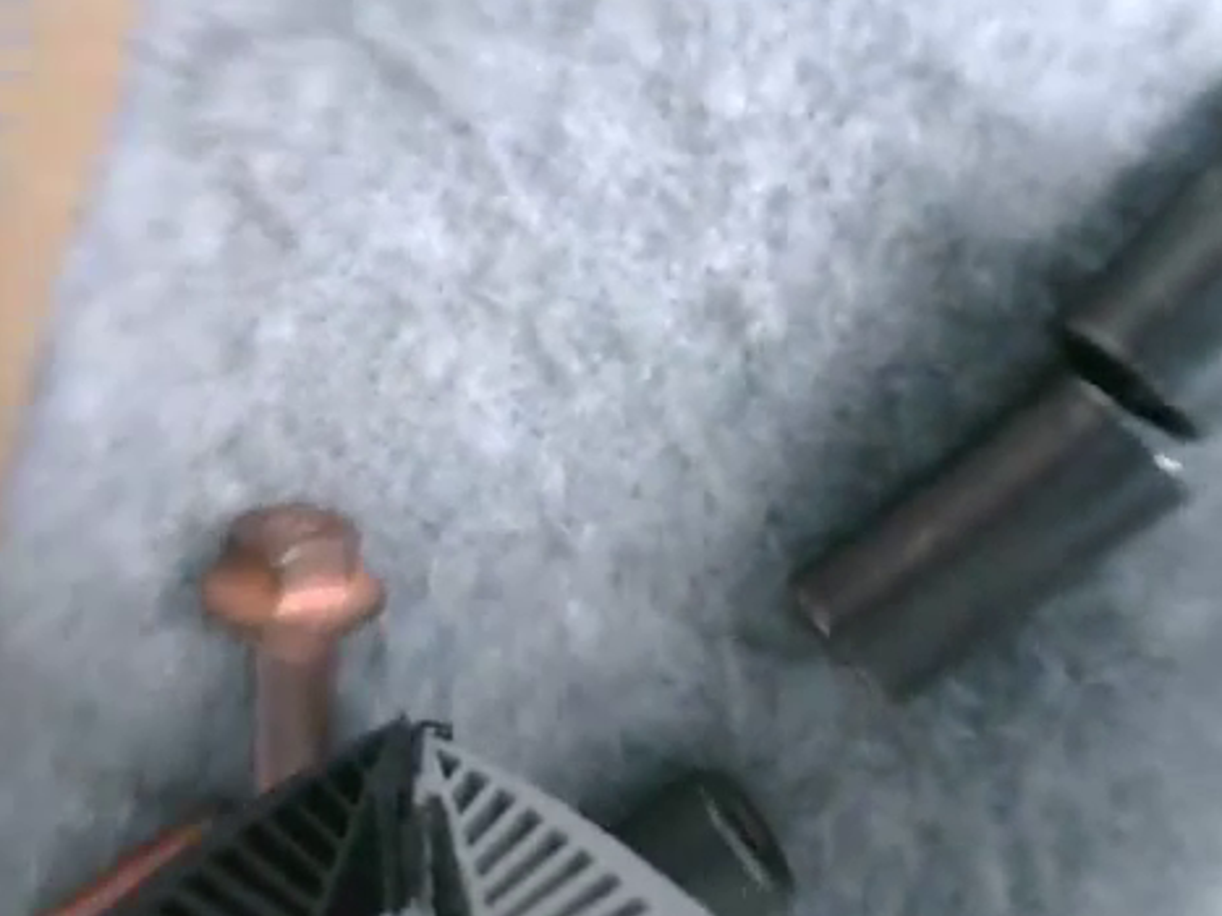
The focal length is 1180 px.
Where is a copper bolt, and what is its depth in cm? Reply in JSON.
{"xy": [294, 587], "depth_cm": 12.3}
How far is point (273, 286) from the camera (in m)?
0.127
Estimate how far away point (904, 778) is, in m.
0.135
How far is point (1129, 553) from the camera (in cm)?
12.4
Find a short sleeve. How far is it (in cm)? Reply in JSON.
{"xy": [715, 844], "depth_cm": 12.7}
